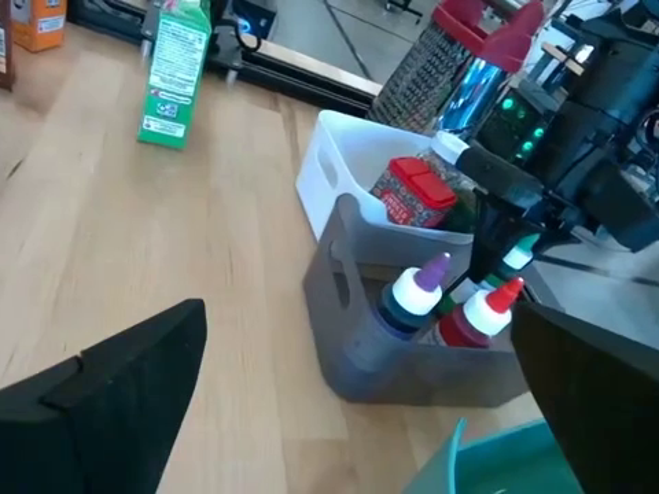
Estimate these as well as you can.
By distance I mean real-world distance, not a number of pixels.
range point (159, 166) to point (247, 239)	107 millimeters
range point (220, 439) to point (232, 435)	8 millimeters
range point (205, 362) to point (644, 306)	3259 millimeters
